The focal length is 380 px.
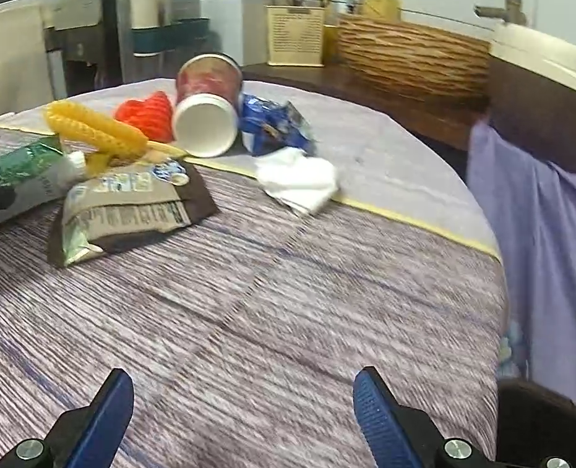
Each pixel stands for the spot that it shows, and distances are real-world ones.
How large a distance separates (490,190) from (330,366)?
0.47 m

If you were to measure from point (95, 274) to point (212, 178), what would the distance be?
14.8 centimetres

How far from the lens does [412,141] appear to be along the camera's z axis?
17.67 inches

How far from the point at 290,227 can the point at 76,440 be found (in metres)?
0.23

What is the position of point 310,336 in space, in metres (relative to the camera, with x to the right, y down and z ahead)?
(0.012, 0.054, 0.199)

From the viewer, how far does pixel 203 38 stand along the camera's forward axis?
0.84 metres

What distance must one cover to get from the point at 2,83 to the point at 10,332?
1.02 meters

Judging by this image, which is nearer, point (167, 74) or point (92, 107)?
point (92, 107)

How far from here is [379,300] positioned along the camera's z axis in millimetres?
224

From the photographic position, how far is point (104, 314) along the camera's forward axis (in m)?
0.20

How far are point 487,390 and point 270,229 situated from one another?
0.18 metres

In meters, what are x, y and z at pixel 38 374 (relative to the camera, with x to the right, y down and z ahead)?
(-0.129, 0.071, 0.158)

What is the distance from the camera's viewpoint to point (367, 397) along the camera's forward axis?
105 mm

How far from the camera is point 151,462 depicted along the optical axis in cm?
13.1

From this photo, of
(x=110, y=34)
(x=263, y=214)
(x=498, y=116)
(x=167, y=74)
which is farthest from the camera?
(x=167, y=74)

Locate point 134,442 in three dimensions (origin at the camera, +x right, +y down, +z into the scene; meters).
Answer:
(-0.065, 0.090, 0.138)

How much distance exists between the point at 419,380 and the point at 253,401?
0.09 m

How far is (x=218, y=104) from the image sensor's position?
0.35m

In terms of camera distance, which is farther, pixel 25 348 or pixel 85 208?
pixel 85 208

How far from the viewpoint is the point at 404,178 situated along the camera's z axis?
362 mm

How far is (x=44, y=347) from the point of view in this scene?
0.17 m

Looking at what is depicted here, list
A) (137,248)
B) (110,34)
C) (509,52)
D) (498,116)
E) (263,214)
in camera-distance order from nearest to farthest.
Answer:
(137,248) → (263,214) → (509,52) → (498,116) → (110,34)
